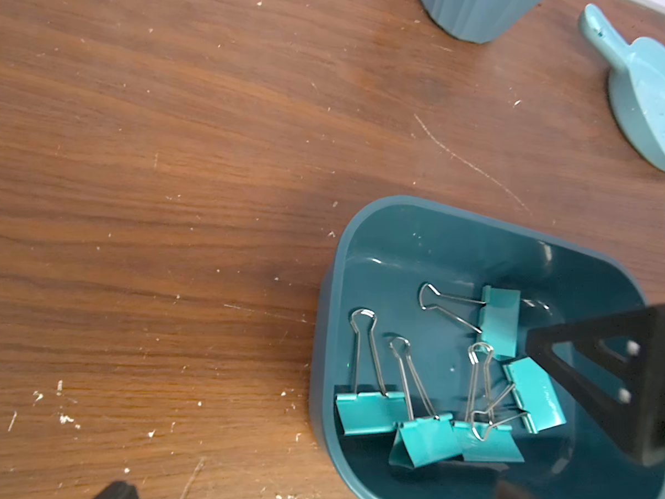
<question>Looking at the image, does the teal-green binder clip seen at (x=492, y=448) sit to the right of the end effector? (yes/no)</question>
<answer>Yes.</answer>
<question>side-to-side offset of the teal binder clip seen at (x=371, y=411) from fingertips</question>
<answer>40mm right.</answer>
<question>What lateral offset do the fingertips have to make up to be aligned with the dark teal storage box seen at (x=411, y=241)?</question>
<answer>72mm right.</answer>
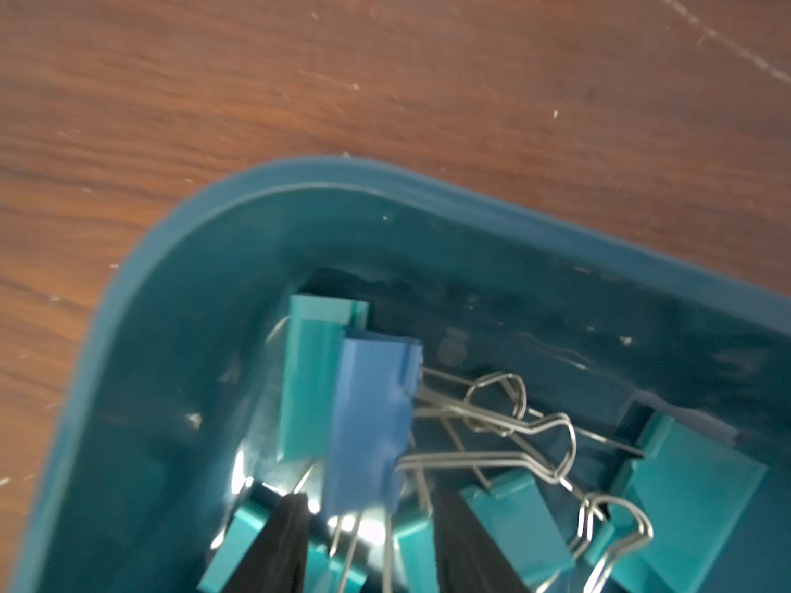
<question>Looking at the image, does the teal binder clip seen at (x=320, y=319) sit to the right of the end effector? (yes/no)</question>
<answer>No.</answer>
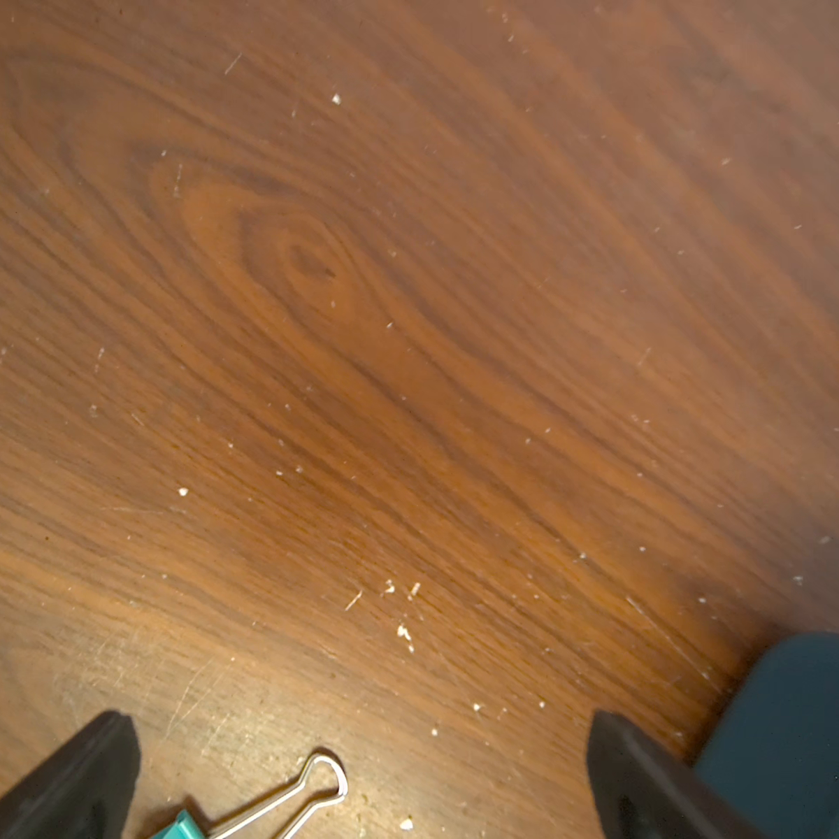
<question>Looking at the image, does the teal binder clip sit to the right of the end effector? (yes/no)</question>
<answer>No.</answer>
